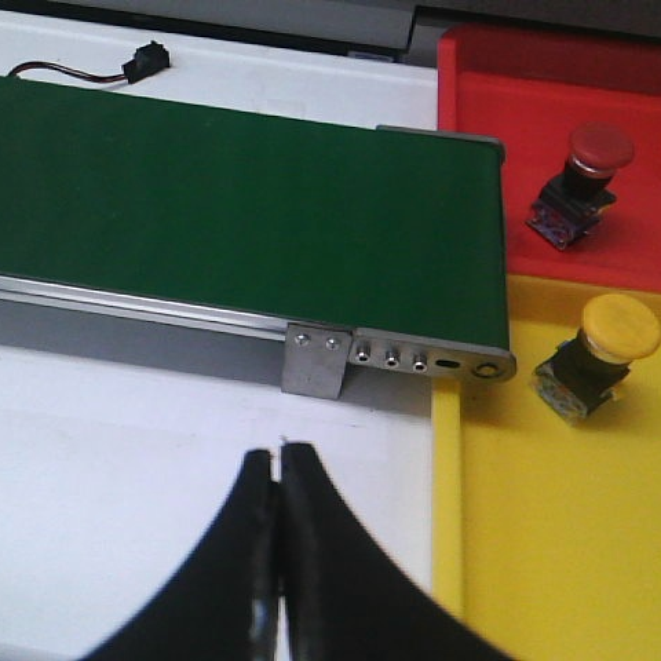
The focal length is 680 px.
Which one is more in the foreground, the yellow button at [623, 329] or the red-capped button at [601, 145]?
The yellow button.
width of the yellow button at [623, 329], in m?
0.036 m.
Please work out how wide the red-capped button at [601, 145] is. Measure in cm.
3.5 cm.
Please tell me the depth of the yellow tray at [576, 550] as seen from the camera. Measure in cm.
34.2 cm.
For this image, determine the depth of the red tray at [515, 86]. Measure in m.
0.556 m.
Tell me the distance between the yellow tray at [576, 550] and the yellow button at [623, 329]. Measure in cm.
11.3 cm.
